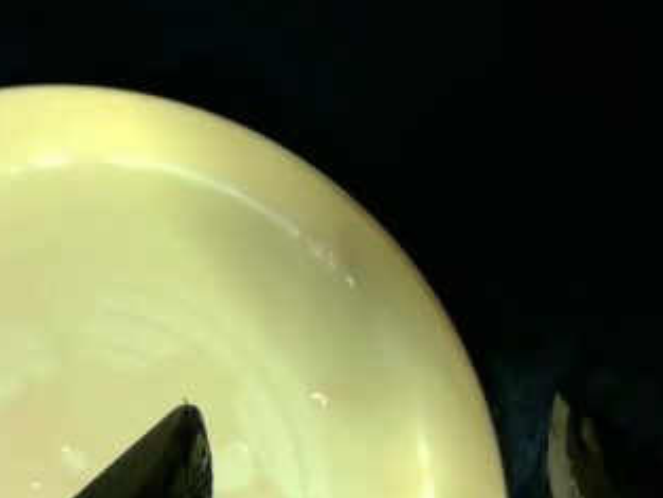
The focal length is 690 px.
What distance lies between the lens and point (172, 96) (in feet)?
0.534

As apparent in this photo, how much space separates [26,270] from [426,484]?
4.09 inches

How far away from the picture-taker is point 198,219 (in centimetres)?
15.8

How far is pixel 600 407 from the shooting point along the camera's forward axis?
0.161 meters

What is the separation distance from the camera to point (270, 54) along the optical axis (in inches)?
6.39

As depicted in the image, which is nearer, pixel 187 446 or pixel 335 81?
pixel 187 446

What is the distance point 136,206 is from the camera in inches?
6.27

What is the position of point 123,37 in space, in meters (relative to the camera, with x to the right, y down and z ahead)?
(-0.049, -0.051, 0.163)

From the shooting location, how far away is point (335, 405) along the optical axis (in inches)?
6.22

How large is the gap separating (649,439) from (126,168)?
137 mm

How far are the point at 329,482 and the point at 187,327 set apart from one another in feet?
0.156

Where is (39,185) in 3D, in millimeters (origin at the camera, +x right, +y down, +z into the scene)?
(-67, -15, 161)

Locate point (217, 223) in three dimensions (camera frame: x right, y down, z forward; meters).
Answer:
(-0.026, -0.006, 0.158)

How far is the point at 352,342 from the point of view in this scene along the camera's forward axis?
15.7cm

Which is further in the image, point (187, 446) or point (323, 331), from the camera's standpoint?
point (323, 331)

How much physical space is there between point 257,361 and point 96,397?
0.038m

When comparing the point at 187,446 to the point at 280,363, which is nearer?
the point at 187,446

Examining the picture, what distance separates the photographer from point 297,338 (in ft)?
0.518

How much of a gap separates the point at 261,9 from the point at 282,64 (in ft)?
0.047

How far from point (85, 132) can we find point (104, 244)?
2.6 cm

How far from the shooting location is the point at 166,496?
3.09 inches
